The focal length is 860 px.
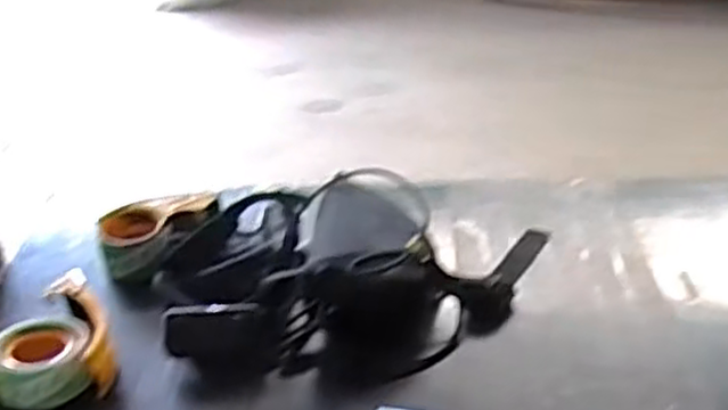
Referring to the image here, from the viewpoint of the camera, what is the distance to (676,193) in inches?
42.83

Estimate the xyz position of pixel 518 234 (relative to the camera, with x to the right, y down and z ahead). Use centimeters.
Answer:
(18.1, 3.5, 100.7)

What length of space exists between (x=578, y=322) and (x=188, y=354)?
0.391 m

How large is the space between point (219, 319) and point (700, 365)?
45.9 centimetres

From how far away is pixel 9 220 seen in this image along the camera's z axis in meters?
1.011

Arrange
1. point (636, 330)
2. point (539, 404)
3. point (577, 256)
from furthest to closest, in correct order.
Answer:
point (577, 256)
point (636, 330)
point (539, 404)

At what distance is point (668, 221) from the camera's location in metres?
1.024

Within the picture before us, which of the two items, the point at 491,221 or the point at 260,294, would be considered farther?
the point at 491,221

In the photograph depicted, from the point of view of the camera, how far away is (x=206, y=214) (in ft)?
3.216

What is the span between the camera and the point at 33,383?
2.427ft

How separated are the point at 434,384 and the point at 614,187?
0.426 metres

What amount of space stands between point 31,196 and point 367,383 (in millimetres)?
496

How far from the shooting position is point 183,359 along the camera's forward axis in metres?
0.805

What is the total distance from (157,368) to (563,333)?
40.3cm

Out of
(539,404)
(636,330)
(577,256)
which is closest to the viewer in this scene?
(539,404)

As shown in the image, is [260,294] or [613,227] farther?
[613,227]

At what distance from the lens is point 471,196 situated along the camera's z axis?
1090 millimetres

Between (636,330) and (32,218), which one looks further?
(32,218)

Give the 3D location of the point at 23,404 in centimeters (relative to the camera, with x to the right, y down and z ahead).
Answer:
(-30.0, 17.6, 74.0)

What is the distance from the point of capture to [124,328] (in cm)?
93.3

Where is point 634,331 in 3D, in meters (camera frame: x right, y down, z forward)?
(0.271, 0.128, 0.855)

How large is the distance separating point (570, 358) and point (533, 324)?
5.9cm

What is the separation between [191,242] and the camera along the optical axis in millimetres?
942
